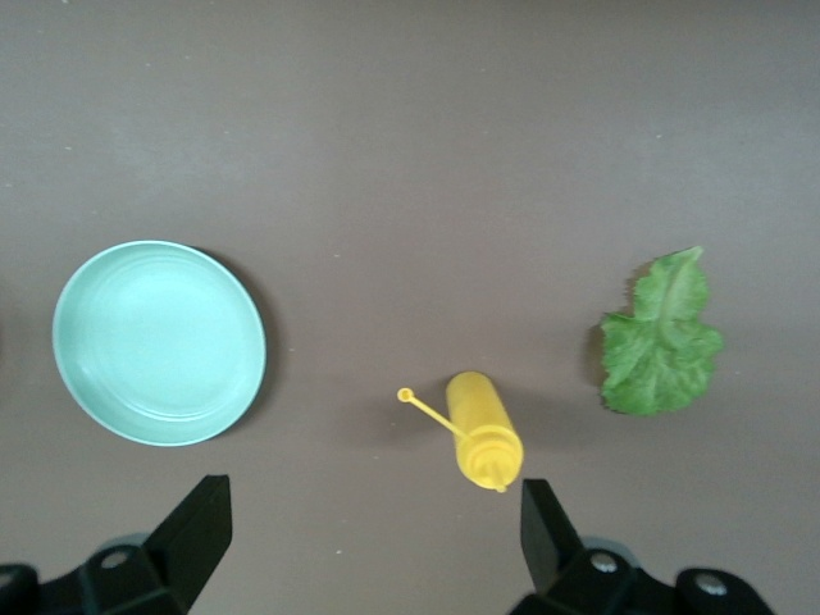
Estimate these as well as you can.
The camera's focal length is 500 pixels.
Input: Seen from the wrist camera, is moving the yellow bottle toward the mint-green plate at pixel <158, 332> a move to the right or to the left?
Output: left
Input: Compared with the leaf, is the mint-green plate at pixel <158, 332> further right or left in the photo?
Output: left
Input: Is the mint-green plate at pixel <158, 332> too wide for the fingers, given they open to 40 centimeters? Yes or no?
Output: no
